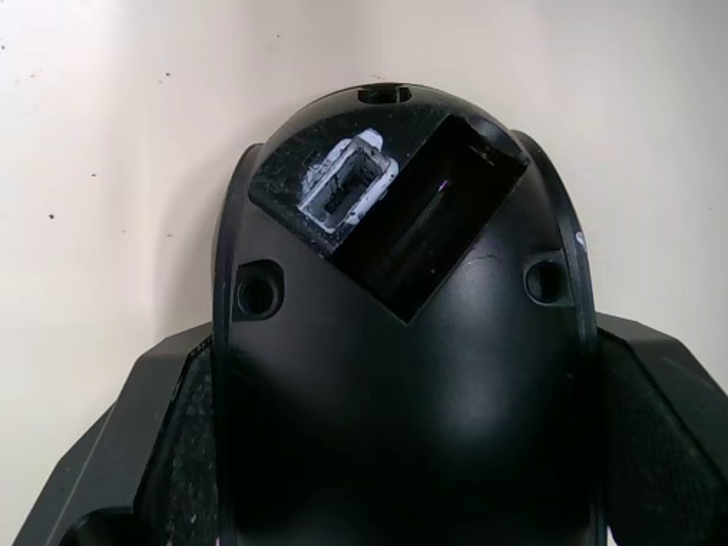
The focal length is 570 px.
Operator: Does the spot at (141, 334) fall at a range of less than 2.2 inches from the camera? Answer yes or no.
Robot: no
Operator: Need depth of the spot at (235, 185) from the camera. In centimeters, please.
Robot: That's 8.5 centimeters.
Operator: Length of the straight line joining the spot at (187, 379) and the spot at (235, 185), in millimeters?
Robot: 30 millimeters
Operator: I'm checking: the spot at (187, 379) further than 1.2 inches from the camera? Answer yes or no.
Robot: yes
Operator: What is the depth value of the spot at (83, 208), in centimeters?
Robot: I'd estimate 10.1 centimeters.
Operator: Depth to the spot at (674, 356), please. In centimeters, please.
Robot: The spot at (674, 356) sits about 7.3 centimeters away.
